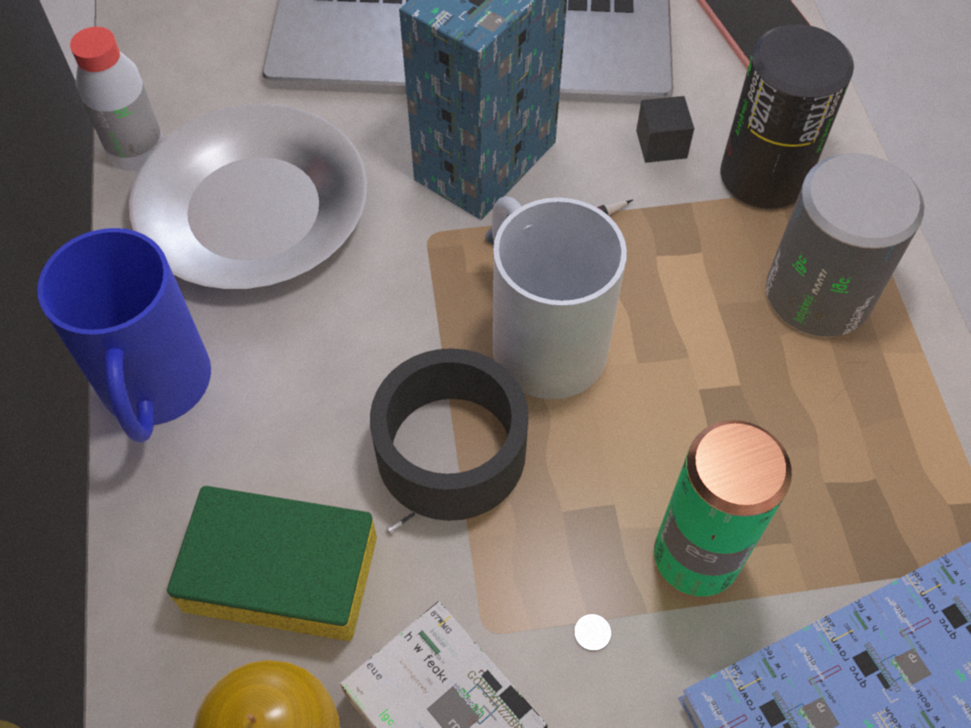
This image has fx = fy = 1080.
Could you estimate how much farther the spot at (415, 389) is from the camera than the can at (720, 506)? 0.153 metres
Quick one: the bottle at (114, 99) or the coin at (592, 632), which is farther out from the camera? the bottle
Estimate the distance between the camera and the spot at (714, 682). 0.603 metres
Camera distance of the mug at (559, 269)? 0.718 metres
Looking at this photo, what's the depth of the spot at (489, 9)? 0.668 metres
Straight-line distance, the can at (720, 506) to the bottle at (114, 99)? 0.502 metres
